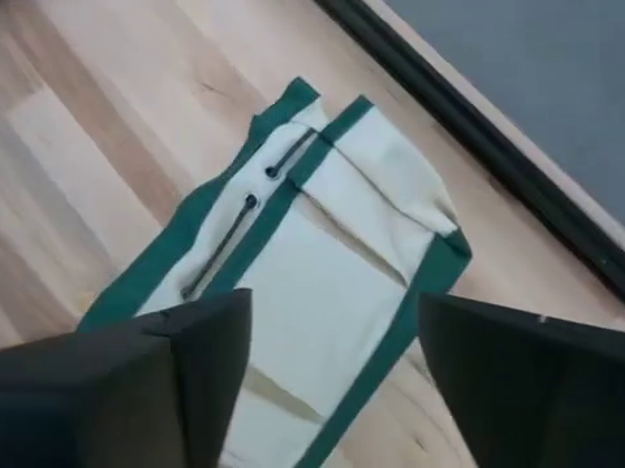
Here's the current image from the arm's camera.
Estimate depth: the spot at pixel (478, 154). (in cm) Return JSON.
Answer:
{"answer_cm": 33.9}
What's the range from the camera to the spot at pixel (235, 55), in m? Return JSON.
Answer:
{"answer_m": 0.361}
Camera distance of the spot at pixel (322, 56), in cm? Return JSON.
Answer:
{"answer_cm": 36.2}
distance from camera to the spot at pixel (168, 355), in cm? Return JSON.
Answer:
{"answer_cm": 5.7}
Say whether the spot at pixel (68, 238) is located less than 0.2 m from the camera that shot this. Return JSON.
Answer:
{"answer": false}
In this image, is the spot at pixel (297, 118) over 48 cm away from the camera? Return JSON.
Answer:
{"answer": false}
